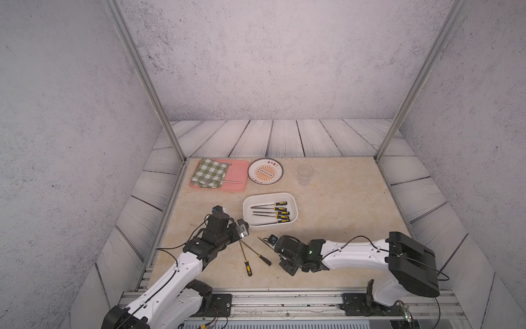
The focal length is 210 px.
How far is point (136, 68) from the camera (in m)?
0.85
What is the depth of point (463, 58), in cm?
72.0
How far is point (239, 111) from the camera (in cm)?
104.3
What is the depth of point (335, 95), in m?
0.98
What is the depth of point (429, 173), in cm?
88.3
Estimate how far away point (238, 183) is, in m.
1.11
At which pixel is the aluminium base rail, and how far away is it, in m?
(252, 305), 0.759 m
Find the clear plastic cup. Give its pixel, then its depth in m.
(305, 172), 1.107 m
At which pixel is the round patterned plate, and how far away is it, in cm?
(263, 171), 116.7 cm
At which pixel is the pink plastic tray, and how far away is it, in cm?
(237, 175), 114.2 cm
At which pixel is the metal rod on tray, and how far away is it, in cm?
(223, 181), 112.0 cm
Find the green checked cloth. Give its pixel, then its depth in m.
(209, 173), 1.147 m
